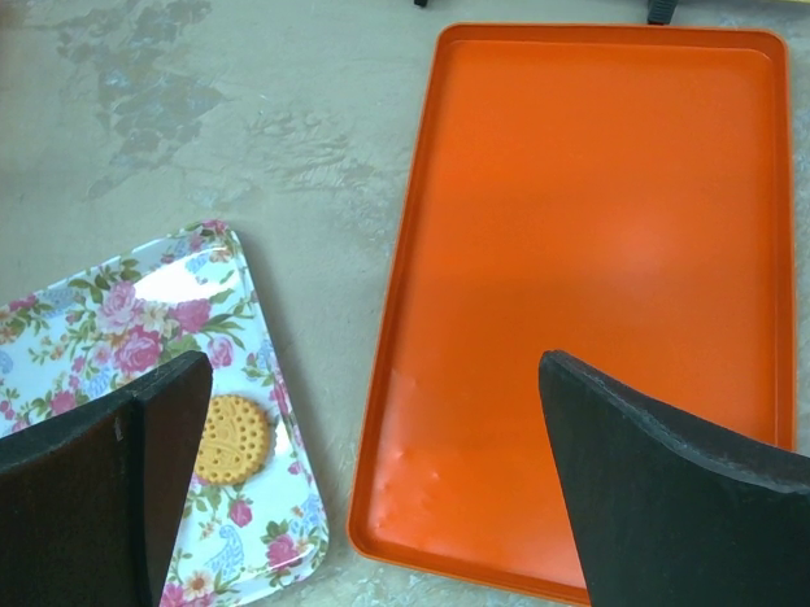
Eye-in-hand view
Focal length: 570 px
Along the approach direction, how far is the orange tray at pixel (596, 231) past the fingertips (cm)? 14.7
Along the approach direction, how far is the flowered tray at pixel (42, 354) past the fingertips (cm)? 11.3
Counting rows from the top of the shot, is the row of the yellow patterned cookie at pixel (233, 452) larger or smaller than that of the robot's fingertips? larger
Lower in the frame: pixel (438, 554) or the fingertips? pixel (438, 554)
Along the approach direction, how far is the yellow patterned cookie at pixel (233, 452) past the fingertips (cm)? 4.4
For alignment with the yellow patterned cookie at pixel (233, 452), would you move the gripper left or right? left
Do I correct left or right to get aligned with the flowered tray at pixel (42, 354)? left
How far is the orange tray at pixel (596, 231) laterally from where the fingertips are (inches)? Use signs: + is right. +4.8
